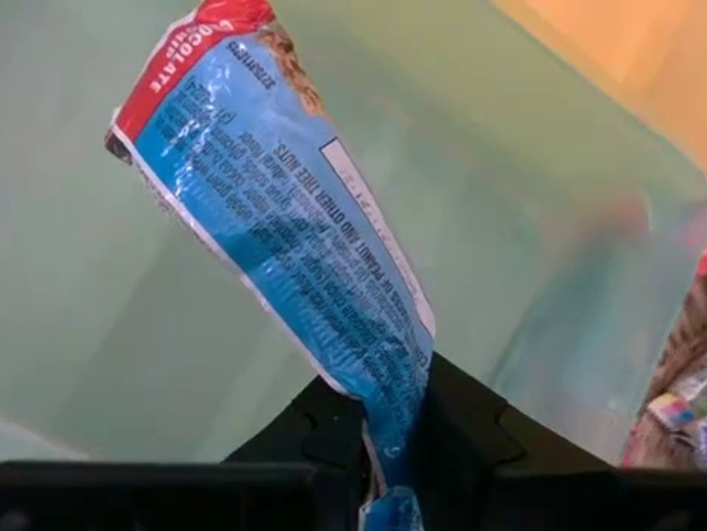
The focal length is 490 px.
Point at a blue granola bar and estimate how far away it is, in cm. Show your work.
Position in the image: (282, 214)
Opposite edges: (165, 35), (408, 457)
Apparent span = sqrt((408 - 165)^2 + (457 - 35)^2) = 487 px
True span ≈ 7.4 cm
Depth = focal length * true span / apparent span = 490 * 7.4 / 487 = 7.4 cm
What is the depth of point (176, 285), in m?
0.172
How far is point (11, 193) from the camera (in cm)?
15.6
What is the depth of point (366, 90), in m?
0.197
